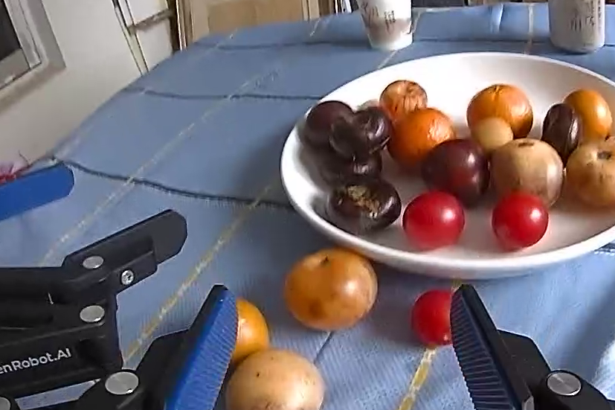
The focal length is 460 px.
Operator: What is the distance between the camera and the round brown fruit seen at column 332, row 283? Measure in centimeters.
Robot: 20.9
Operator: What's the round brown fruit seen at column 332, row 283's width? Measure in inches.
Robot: 1.7
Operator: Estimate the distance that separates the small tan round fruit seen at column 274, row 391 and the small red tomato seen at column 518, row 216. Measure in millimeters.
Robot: 143
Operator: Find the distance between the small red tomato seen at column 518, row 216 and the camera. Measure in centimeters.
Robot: 22.0
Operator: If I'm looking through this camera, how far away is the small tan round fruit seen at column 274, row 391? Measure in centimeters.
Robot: 17.2
